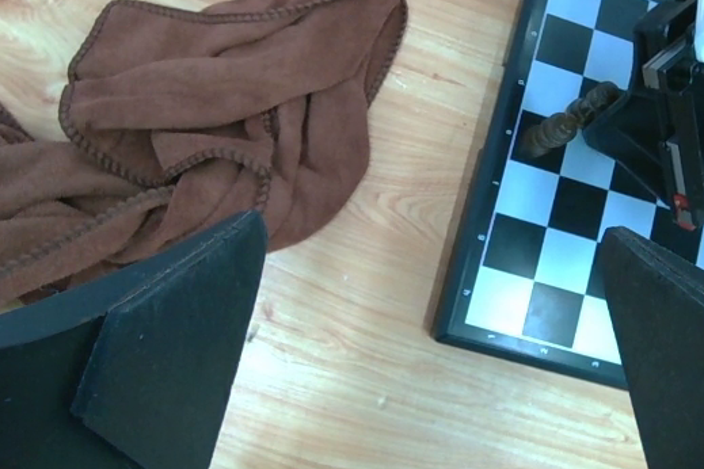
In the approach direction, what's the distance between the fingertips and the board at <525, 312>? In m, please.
0.066 metres along the approach axis.
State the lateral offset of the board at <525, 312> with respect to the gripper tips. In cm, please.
Maybe 5.1 centimetres to the right.
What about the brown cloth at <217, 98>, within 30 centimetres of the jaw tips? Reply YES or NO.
YES
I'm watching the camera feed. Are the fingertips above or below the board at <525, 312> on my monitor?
The fingertips appear above the board at <525, 312> in the photo.
